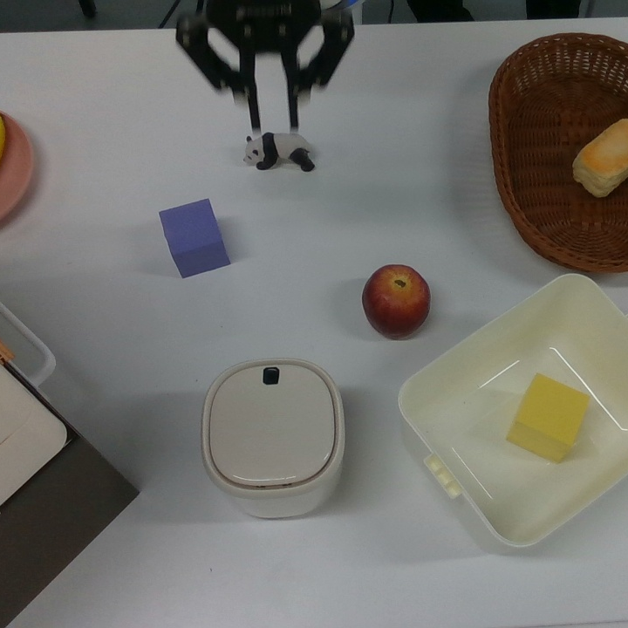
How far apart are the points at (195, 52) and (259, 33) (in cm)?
5.1
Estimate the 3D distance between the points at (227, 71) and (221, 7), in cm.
6.2
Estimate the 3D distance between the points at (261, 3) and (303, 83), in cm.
9.2
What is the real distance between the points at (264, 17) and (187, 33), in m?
0.059
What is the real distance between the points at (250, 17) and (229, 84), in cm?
6.5
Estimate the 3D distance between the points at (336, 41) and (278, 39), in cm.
4.5
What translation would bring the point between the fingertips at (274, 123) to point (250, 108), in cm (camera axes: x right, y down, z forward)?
-1.6, -0.6, -2.7
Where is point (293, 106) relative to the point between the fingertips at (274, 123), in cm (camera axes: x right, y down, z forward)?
1.9, -0.8, -2.5
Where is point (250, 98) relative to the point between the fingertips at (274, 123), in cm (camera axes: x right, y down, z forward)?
-1.5, -1.1, -3.5
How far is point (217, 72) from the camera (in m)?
0.606
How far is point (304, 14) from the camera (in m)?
0.576
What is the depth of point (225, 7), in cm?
56.5
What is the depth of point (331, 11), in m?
0.589
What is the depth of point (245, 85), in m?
0.618
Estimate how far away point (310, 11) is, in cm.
57.5
